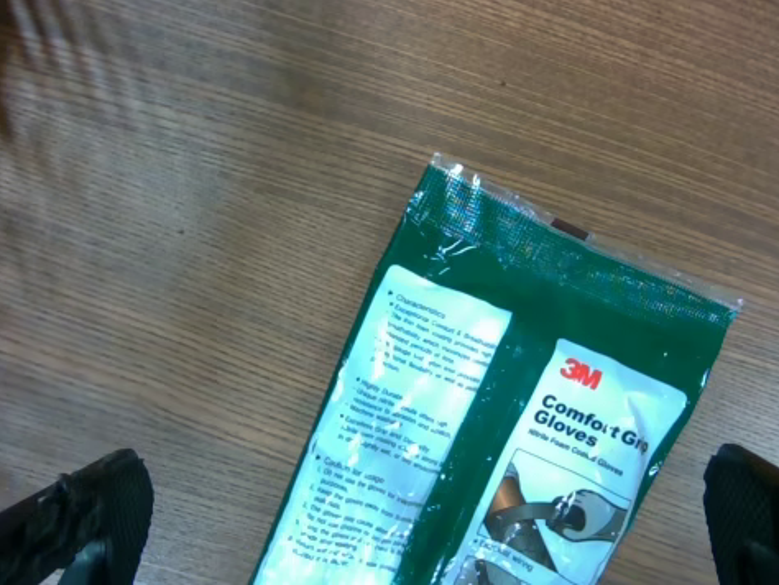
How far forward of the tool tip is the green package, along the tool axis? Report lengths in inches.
4.2 inches
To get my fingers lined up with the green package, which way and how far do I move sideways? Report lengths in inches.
right: 1.6 inches
